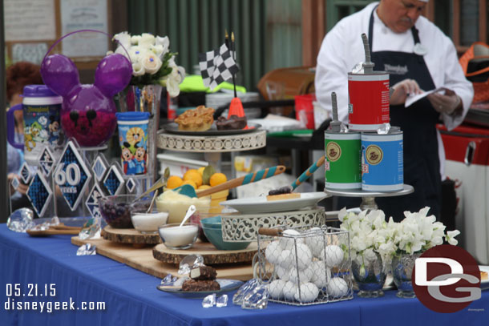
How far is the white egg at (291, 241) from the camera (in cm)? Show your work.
Edge pixels: (279, 239), (303, 239)
True size ~ 5.7 cm
Apparent size = 303 - 279 = 24 px
Focal length ~ 1490 px
Distance = focal length * true size / apparent size = 1490 * 5.7 / 24 = 353.9 cm
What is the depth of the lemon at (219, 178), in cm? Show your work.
Edge pixels: (209, 179), (227, 179)
True size ~ 6.1 cm
Apparent size = 227 - 209 = 18 px
Distance = focal length * true size / apparent size = 1490 * 6.1 / 18 = 504.9 cm
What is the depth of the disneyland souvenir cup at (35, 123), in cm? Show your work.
Edge pixels: (29, 85), (29, 153)
True size ~ 24.9 cm
Apparent size = 153 - 85 = 68 px
Distance = focal length * true size / apparent size = 1490 * 24.9 / 68 = 545.6 cm
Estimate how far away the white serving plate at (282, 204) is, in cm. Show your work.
Edge pixels: (221, 205), (327, 195)
True size ~ 29.4 cm
Apparent size = sqrt((327 - 221)**2 + (205 - 195)**2) = 106 px
Distance = focal length * true size / apparent size = 1490 * 29.4 / 106 = 413.3 cm
